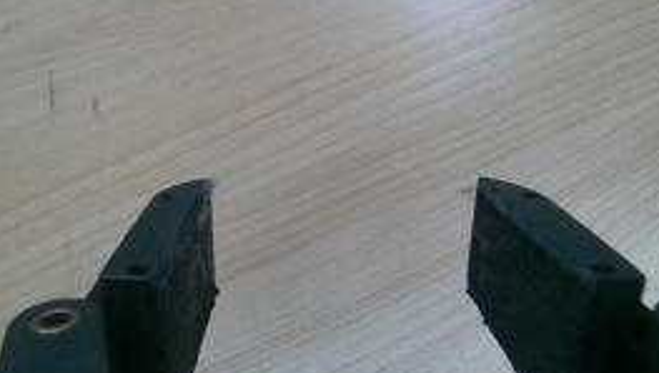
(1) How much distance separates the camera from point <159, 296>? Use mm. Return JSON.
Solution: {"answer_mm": 70}
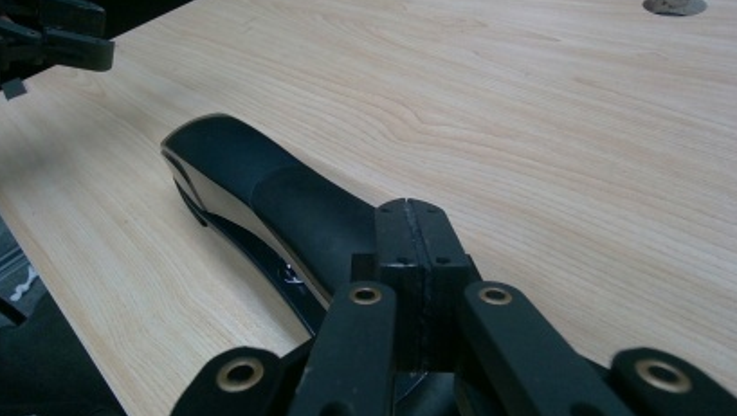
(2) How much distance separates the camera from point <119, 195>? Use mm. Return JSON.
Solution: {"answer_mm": 293}
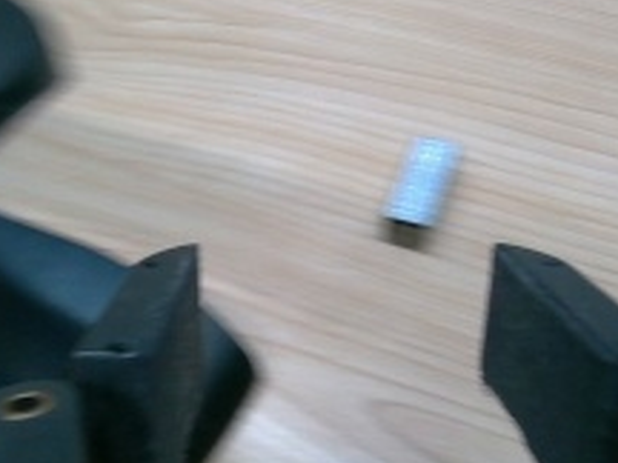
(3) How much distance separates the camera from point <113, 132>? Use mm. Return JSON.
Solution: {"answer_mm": 223}
